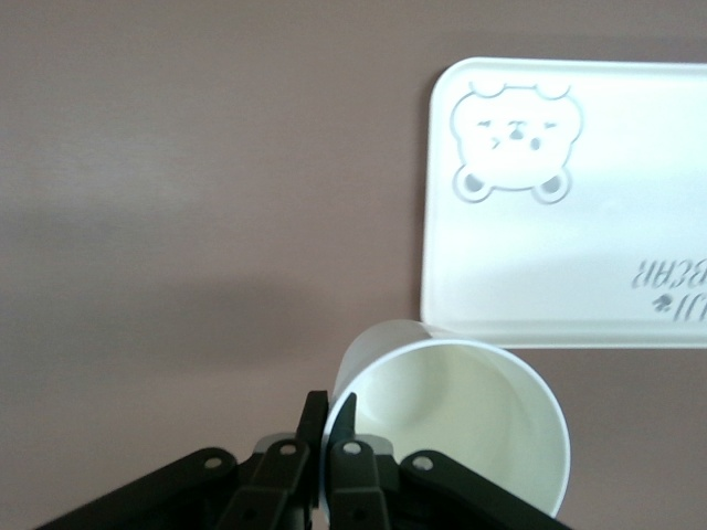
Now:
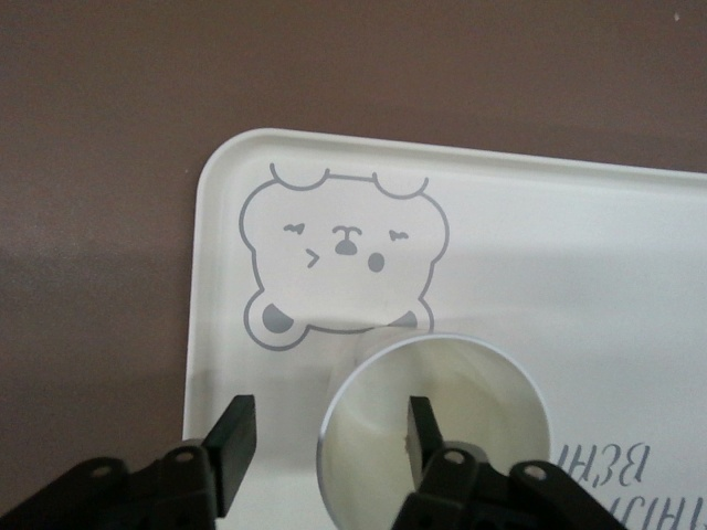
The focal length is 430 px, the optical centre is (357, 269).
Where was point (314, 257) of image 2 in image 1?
[496, 142]
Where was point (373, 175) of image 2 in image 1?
[535, 84]
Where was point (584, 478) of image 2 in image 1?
[664, 282]
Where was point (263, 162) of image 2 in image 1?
[465, 81]
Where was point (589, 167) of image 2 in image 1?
[688, 67]
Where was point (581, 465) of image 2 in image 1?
[663, 274]
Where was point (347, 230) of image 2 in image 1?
[517, 123]
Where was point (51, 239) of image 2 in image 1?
[336, 138]
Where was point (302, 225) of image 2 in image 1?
[489, 121]
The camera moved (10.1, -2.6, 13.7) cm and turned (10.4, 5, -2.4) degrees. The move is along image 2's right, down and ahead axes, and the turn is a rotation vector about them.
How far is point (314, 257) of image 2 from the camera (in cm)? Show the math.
Match in image 1: (496, 142)
Lens distortion: small
Corrected for the turn = (496, 142) rotated by (-10.4, -5, 2.4) degrees = (455, 230)
Disparity in x = 455 - 314 = 141 px
Pixels from centre = 455 - 357 = 98 px
Depth = (focal length · move right - pixels from centre · move ahead) / disparity = (430 · 10.1 - 98 · 13.7) / 141 = (4343 - 1342.6) / 141 = 3000.4 / 141 = 21.3 cm
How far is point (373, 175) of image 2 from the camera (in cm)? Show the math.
Match in image 1: (535, 84)
Lens distortion: small
Corrected for the turn = (535, 84) rotated by (-10.4, -5, 2.4) degrees = (489, 181)
Disparity in x = 489 - 373 = 116 px
Pixels from centre = 489 - 357 = 132 px
Depth = (focal length · move right - pixels from centre · move ahead) / disparity = (430 · 10.1 - 132 · 13.7) / 116 = (4343 - 1808.4) / 116 = 2534.6 / 116 = 21.8 cm
